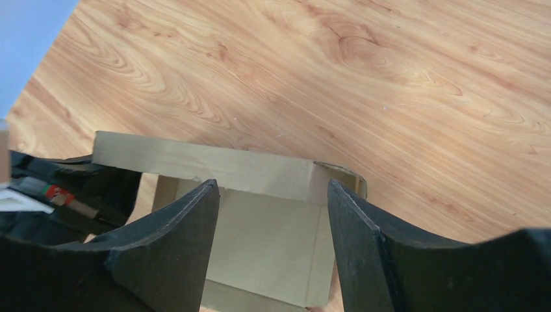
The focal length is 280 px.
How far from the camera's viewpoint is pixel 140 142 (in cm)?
23.1

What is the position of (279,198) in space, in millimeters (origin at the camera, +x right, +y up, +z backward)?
(8, -53, -334)

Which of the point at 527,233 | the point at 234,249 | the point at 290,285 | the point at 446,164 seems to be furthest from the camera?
the point at 234,249

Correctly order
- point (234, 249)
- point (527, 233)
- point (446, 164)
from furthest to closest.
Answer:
point (234, 249), point (446, 164), point (527, 233)

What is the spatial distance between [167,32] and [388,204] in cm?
38.1

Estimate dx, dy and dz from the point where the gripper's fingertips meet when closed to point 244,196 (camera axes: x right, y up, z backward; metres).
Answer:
(-0.029, -0.034, -0.196)

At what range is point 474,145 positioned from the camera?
29.1 cm

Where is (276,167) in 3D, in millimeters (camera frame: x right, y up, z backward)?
(3, -9, -198)

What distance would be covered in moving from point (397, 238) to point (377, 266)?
0.010 m

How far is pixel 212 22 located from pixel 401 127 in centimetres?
28.9

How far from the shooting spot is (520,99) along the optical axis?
286 millimetres

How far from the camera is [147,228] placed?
0.274 feet

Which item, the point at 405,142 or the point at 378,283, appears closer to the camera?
the point at 378,283

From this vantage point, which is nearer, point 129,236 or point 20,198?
point 129,236

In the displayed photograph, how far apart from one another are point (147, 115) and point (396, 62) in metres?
0.335

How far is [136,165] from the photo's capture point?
0.230 m

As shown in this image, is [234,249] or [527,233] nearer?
[527,233]

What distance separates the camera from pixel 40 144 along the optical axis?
439 millimetres

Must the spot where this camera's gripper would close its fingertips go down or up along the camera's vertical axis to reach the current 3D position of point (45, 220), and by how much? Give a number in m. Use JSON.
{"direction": "down", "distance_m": 0.029}

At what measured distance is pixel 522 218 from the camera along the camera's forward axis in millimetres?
272

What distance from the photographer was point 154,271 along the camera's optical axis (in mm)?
71

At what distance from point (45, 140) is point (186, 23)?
0.291 meters

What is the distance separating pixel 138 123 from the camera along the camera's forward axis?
39.8 centimetres

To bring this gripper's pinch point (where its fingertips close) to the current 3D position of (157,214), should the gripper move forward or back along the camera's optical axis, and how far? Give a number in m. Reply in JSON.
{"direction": "back", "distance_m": 0.052}

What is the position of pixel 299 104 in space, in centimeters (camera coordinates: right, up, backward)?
(3.3, 6.1, -34.4)

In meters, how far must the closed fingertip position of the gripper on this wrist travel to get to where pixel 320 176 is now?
0.066

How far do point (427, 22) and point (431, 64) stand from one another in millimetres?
51
